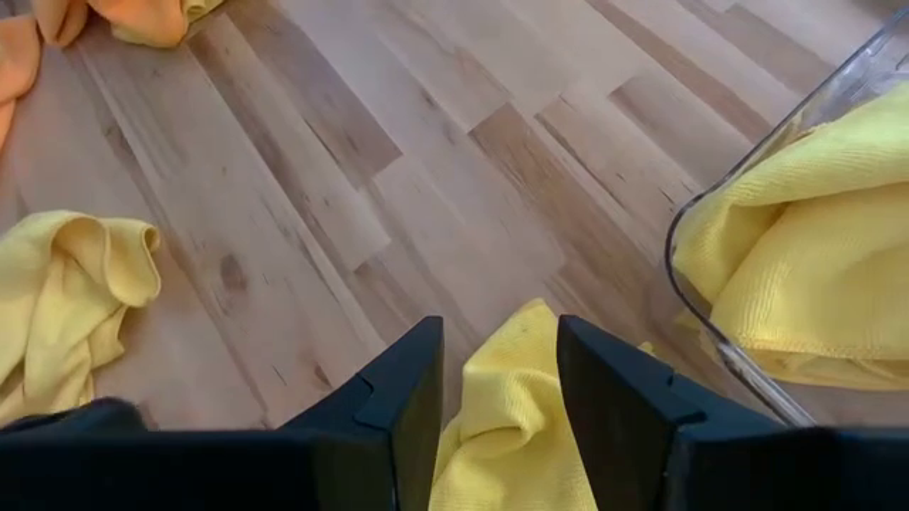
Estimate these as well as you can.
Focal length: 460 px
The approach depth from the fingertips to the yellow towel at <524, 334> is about 143 millimeters.
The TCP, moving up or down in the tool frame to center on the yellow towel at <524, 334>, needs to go 82 millimeters down.
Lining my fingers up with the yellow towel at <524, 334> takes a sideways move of 25 millimeters right.
